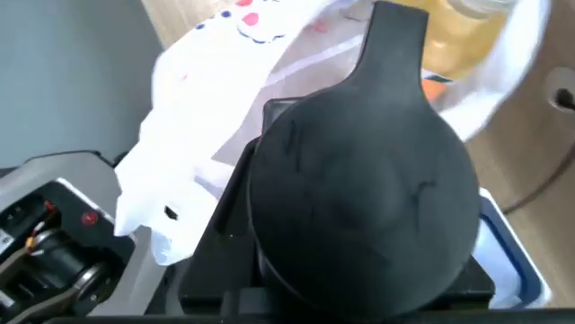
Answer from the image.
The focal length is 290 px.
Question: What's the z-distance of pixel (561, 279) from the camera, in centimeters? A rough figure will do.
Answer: That's 28 centimeters.

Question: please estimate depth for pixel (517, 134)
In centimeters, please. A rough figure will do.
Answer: About 31 centimeters.

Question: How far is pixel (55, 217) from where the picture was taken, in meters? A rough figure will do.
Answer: I'd say 0.70 meters.

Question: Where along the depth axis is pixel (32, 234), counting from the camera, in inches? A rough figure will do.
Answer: Maybe 27 inches.

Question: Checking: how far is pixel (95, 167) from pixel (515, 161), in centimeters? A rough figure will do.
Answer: Looks like 81 centimeters.

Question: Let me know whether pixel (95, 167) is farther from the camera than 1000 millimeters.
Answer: No.

